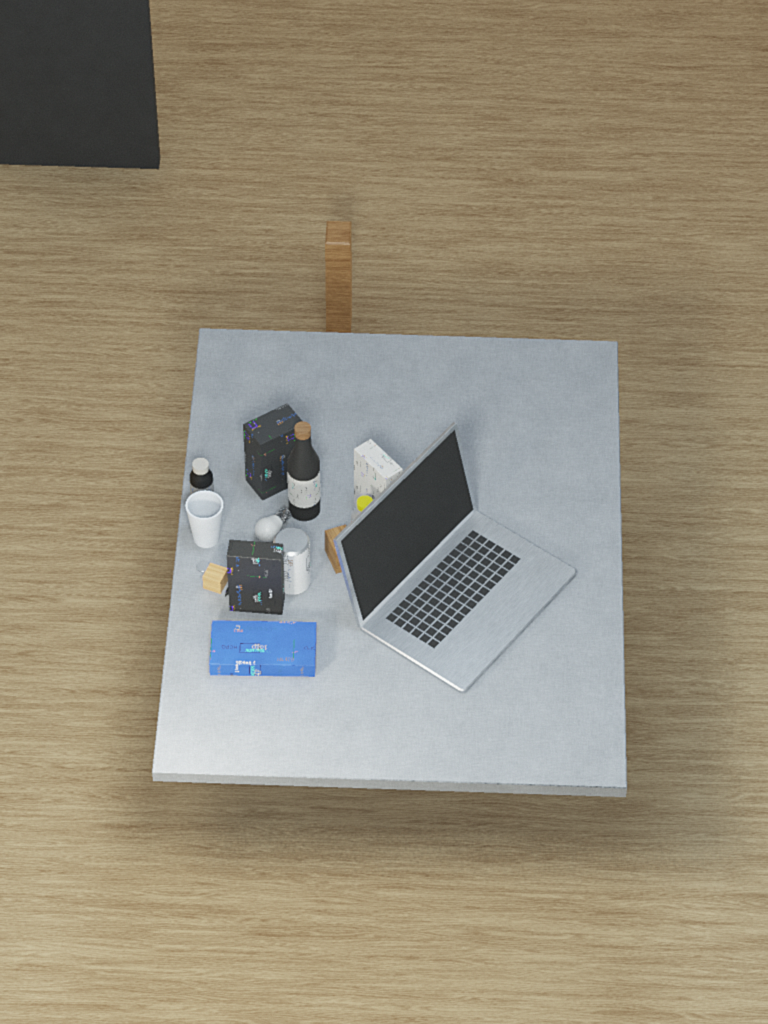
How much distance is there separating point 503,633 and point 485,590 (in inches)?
4.03

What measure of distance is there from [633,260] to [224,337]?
4.954 ft

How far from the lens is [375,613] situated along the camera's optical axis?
5254 millimetres

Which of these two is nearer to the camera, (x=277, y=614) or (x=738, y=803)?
(x=277, y=614)

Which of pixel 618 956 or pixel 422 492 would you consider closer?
pixel 422 492

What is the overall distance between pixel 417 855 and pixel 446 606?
0.76m

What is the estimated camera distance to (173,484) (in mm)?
6430

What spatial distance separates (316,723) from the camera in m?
5.11

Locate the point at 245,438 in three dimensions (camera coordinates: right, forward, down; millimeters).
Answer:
(-257, 5368, -136)

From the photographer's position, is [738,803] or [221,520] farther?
[738,803]

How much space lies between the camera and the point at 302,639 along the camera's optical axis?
17.016 feet

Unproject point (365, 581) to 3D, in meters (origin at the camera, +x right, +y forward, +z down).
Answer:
(-0.033, 5.201, 0.125)

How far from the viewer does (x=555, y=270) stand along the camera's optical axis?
270.17 inches

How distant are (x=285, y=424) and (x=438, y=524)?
338 millimetres

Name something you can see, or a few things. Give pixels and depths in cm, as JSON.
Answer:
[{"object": "bulb", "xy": [271, 525], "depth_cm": 534.4}, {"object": "box", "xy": [256, 577], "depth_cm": 518.6}]

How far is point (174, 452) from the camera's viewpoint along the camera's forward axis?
6.49 meters

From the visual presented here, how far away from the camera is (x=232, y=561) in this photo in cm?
515.7

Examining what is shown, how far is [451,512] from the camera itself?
5.35 m
